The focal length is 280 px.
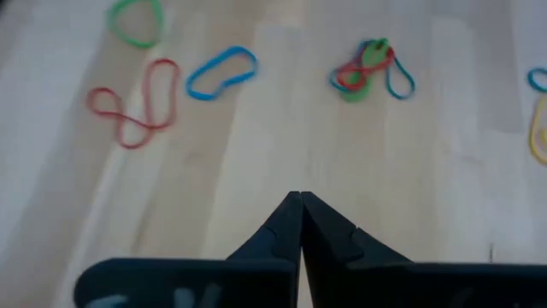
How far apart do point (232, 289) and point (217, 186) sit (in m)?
0.20

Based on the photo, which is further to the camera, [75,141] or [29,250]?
[75,141]

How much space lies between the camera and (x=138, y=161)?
0.23 meters

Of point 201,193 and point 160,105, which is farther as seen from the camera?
point 160,105

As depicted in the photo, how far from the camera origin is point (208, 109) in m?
0.25

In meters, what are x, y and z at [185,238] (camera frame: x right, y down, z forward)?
(-0.071, 0.064, 0.217)

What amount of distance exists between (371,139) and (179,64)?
0.20m

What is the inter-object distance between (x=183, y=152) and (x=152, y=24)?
0.14m

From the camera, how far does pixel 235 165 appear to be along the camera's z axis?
0.24 m

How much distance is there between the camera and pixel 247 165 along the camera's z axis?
0.24 metres

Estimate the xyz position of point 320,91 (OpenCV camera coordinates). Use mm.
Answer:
(42, -62, 265)

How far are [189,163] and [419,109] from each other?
220 mm

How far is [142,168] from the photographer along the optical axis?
0.760 ft

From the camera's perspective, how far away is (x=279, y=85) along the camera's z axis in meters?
0.26

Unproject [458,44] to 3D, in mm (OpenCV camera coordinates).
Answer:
(195, -120, 293)

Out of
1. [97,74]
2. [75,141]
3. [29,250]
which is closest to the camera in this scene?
[29,250]

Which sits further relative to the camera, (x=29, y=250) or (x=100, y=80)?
(x=100, y=80)

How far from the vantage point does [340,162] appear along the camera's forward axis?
0.24m

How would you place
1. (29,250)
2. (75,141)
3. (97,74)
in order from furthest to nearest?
(97,74) > (75,141) > (29,250)

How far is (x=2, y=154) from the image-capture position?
0.23 m

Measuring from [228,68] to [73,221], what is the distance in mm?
185

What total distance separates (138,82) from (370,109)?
0.717ft

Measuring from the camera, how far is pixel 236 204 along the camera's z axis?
0.23 m
